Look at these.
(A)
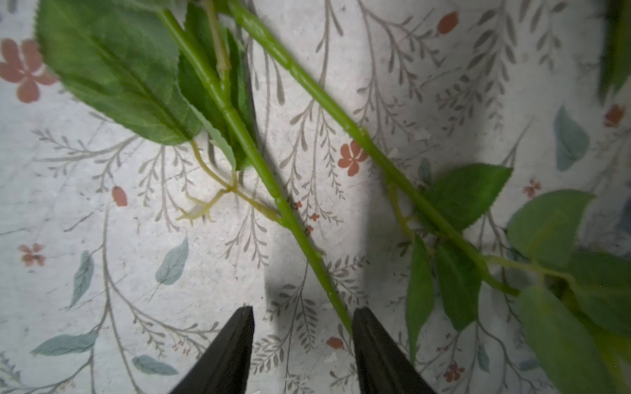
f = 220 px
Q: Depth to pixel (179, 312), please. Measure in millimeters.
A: about 111mm
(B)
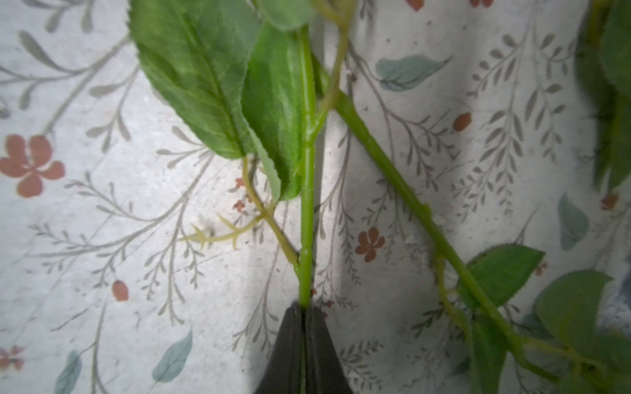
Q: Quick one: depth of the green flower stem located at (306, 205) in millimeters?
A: about 84mm
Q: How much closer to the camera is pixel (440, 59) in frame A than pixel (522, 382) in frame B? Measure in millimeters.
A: 42mm
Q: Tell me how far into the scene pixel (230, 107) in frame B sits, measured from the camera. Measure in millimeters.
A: about 74mm
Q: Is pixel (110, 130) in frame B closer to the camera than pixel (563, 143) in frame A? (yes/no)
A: yes
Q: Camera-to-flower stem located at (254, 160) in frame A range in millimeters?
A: about 90mm
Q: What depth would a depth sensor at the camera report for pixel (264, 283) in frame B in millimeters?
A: about 92mm
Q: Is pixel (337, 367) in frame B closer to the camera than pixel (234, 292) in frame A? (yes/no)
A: yes
